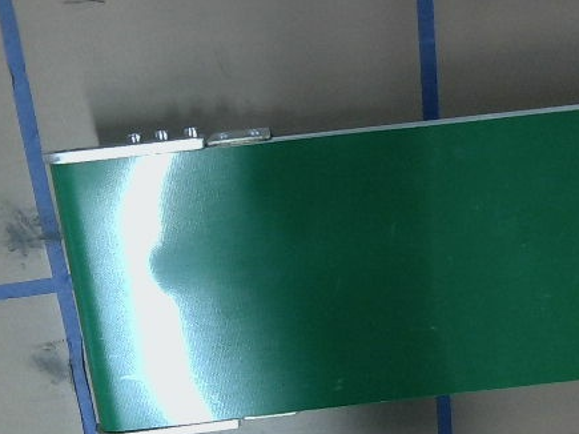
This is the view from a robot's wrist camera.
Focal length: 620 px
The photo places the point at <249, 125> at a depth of 38.1 centimetres.
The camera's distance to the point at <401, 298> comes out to 33.7 centimetres.
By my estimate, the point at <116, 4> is 36.5 centimetres from the camera.
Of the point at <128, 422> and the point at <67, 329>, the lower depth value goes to the point at <128, 422>.
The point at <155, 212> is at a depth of 32.3 centimetres.
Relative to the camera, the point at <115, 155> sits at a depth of 31.5 centimetres.
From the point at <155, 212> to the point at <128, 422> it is 12.1 centimetres.
